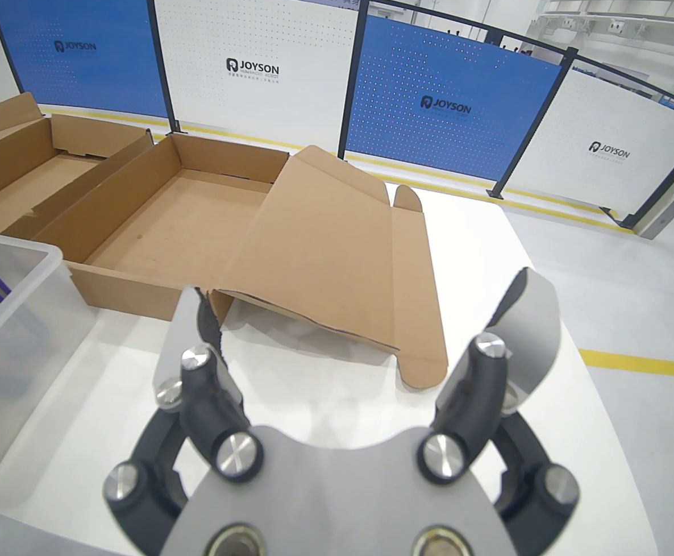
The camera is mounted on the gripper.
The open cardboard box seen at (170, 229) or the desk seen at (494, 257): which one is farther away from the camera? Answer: The desk
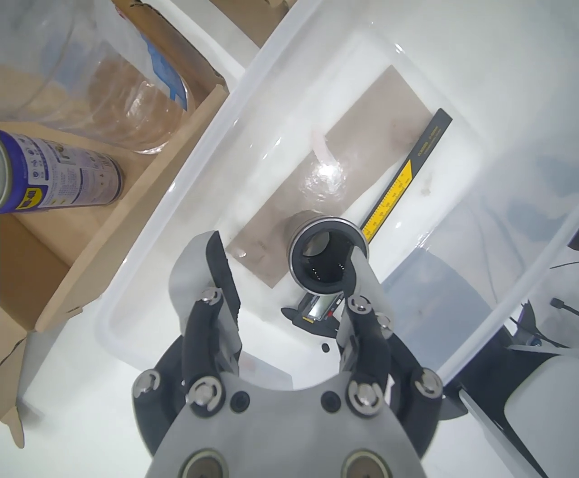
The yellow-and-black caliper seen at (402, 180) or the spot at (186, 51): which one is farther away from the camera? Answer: The yellow-and-black caliper seen at (402, 180)
